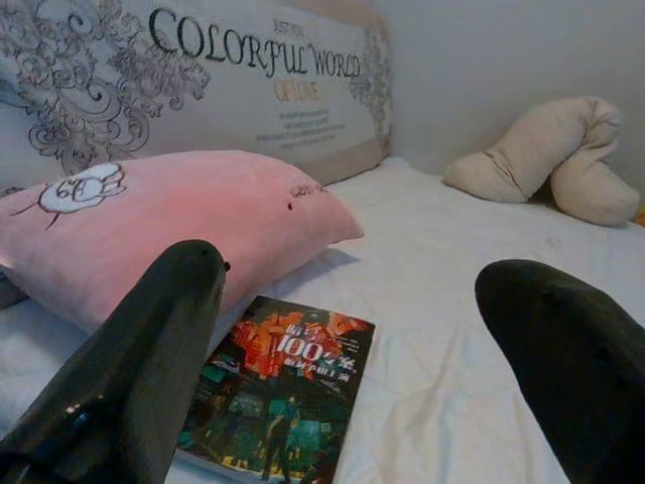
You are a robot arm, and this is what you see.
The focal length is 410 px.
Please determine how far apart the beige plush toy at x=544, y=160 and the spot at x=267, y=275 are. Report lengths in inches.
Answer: Roughly 37 in.
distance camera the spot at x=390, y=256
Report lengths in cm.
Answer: Estimated at 68 cm.
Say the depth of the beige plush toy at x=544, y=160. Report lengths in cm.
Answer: 108 cm, roughly.
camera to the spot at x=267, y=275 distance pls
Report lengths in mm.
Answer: Maybe 439 mm.
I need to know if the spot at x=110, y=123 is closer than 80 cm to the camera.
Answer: Yes
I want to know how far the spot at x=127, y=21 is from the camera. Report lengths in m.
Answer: Close to 0.54 m.
